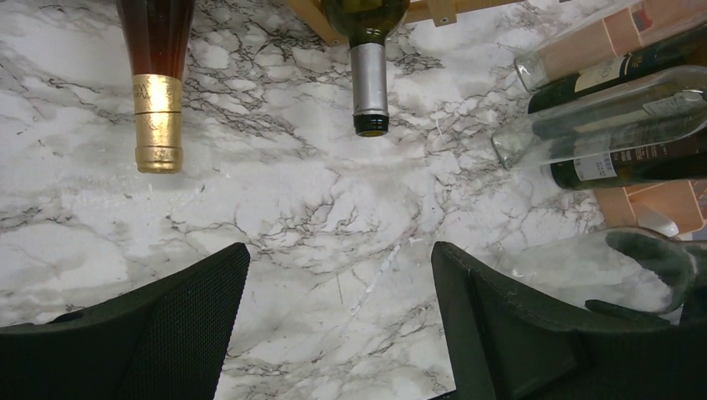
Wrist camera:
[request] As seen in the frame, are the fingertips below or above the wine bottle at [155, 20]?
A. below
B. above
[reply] A
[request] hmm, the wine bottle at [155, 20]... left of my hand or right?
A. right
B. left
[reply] B
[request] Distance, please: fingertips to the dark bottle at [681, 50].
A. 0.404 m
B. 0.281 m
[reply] A
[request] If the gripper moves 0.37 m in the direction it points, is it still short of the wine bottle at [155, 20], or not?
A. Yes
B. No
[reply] B
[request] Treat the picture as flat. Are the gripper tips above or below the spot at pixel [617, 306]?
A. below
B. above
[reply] B
